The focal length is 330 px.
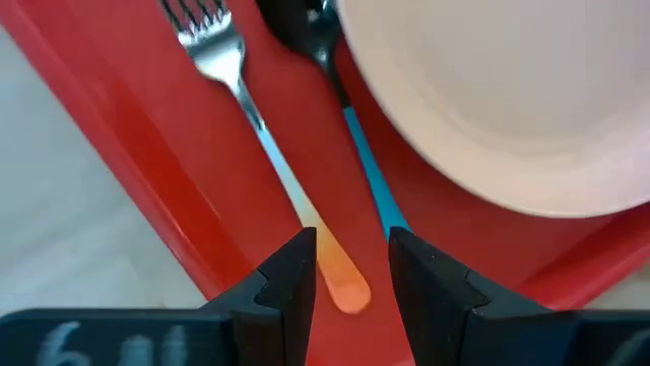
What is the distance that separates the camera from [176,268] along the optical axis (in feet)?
0.55

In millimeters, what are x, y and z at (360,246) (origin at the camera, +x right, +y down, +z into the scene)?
(18, 34, 182)

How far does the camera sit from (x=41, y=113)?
148mm

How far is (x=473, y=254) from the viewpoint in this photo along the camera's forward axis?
0.20m

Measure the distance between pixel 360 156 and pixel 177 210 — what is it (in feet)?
0.30

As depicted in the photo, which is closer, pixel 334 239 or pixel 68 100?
pixel 68 100

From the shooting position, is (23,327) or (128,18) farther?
(128,18)

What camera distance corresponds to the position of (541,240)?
202 millimetres

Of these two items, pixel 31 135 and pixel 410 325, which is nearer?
pixel 410 325

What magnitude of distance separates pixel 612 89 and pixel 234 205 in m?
0.22

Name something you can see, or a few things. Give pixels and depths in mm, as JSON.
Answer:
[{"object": "blue-handled spoon", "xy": [367, 167], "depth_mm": 174}, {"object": "orange-handled fork", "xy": [229, 75], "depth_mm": 154}]

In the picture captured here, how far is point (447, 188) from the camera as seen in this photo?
0.610 feet

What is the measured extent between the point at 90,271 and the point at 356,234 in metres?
0.14

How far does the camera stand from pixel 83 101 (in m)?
0.13

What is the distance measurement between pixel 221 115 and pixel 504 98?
0.15m

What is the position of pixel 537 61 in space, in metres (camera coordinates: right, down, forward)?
(0.115, -0.068, 0.178)

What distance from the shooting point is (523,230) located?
7.83 inches

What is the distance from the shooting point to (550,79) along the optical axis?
0.18 metres
